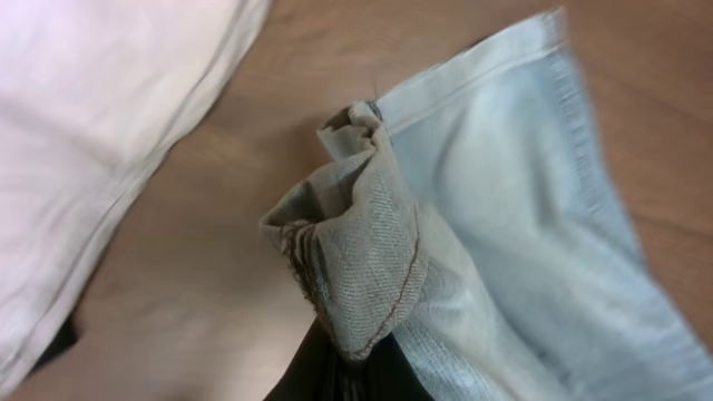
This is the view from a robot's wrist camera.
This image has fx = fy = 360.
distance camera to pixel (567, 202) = 35.7 cm.
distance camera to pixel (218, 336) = 33.4 cm.
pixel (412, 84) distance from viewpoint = 32.9 cm.
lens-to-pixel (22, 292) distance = 28.1 cm.
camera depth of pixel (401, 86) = 32.8 cm.
